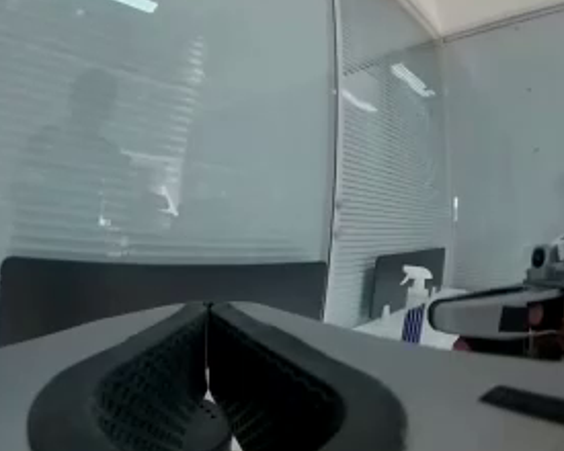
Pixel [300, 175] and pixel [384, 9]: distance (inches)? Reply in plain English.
Pixel [300, 175] and pixel [384, 9] are 42.5 in apart.
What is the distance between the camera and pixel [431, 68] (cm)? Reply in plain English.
The distance between the lens and pixel [431, 68] is 172.1 cm.
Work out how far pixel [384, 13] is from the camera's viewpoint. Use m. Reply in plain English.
The camera sees pixel [384, 13] at a depth of 1.289 m.
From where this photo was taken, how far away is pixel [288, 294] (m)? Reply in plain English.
In camera coordinates, pixel [288, 294] has a depth of 0.852 m.
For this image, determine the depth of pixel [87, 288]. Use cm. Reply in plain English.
Pixel [87, 288] lies at roughly 48.5 cm from the camera.
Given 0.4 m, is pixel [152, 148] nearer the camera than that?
no
